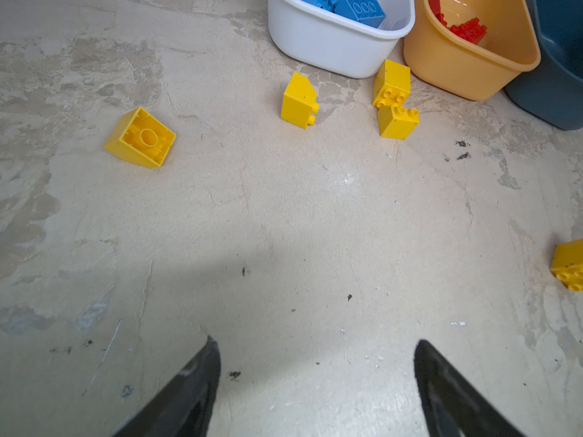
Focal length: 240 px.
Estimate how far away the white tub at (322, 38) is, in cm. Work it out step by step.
Actual size ≈ 13.4 cm
Edge pixels: (272, 39), (398, 39)
Size in the image = 398 − 272 = 126 px
Distance = focal length × actual size / size in the image = 240 × 13.4 / 126 = 25.5 cm
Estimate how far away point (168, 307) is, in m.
0.172
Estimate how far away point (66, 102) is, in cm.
20.6
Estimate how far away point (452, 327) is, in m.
0.218
